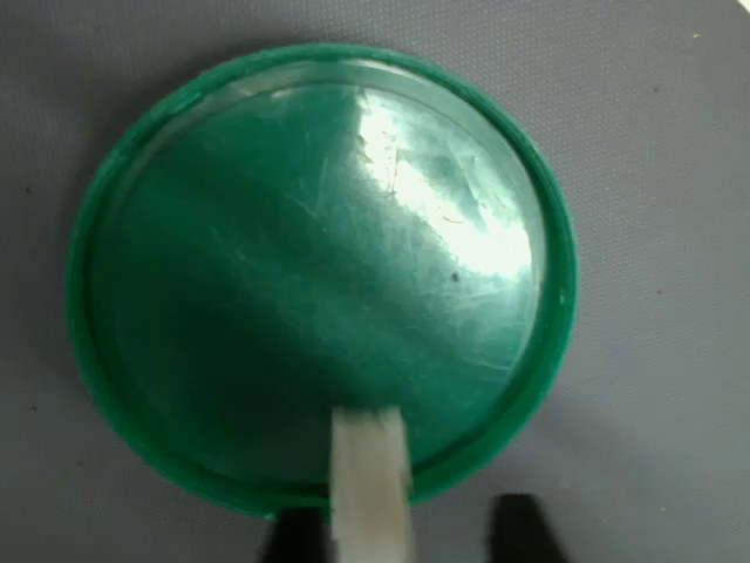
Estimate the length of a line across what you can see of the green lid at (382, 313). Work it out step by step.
Actual span ≈ 9.0 cm
Opposite edges: (98, 171), (545, 395)
Span in the image = sqrt((545 - 98)^2 + (395 - 171)^2) = 500 px
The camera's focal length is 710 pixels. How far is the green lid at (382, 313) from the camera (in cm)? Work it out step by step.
Depth = focal length * actual span / span in the image = 710 * 9.0 / 500 = 12.8 cm
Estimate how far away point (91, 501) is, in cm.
14.1
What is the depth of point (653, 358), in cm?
14.6
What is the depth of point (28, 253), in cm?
12.4
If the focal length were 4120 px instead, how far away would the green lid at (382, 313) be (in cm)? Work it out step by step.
Depth = focal length * actual span / span in the image = 4120 * 9.0 / 500 = 74.2 cm
